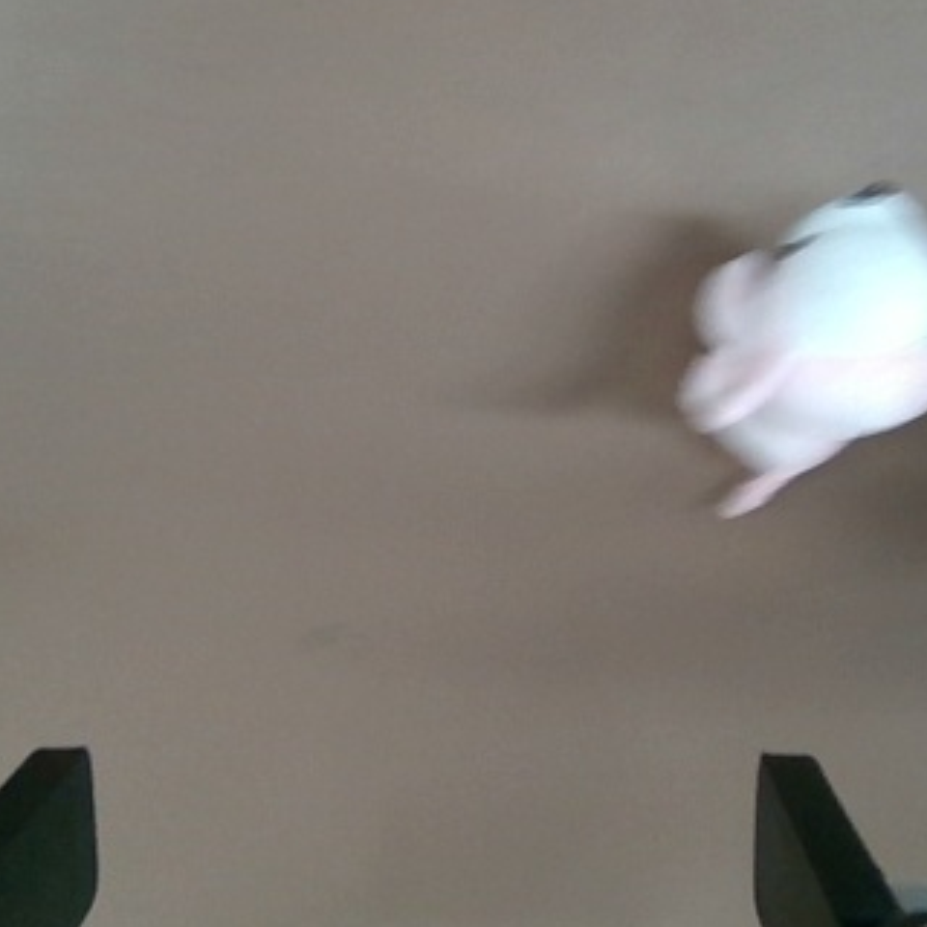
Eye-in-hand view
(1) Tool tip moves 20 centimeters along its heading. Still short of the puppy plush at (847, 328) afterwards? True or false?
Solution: true
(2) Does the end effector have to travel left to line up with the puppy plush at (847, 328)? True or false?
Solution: false
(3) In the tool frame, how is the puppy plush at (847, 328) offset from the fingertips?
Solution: right 16.5 centimeters / up 6.2 centimeters / forward 33.7 centimeters
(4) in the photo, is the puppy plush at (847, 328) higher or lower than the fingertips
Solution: higher
